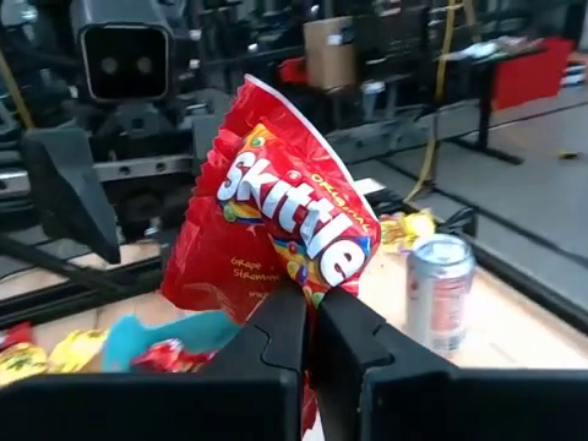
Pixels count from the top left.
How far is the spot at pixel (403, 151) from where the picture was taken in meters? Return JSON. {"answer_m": 3.49}
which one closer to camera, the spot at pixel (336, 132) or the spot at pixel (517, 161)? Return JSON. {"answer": "spot at pixel (517, 161)"}
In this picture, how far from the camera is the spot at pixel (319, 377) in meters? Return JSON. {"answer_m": 0.09}
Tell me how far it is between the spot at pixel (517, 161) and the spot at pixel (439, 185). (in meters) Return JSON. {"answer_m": 0.66}
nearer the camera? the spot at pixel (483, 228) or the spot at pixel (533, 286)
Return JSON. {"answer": "spot at pixel (533, 286)"}
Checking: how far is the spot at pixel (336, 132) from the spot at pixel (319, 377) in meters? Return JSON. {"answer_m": 3.62}
